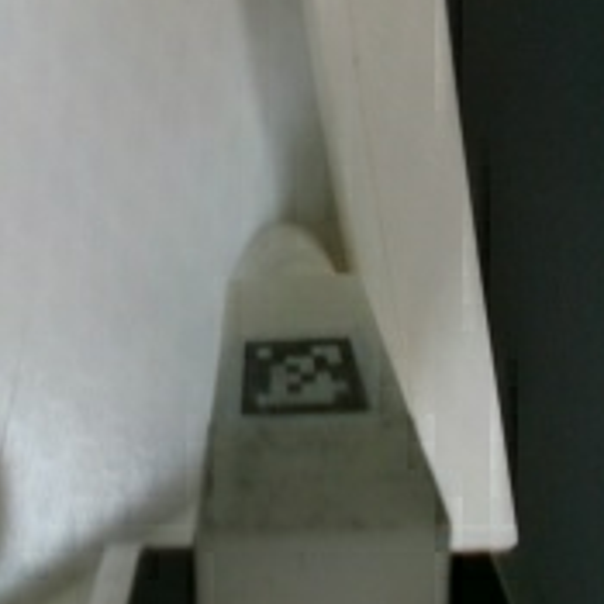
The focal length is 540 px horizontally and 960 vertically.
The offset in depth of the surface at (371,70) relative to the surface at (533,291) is -4.3cm.
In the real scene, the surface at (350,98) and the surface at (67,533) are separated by 10.9cm, point to point.
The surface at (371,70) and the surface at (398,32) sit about 0.7cm from each other.
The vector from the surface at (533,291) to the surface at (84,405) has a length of 13.1cm.
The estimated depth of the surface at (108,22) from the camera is 13.8cm.
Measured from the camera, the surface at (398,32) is 12.0cm away.
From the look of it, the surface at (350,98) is 12.2cm from the camera.
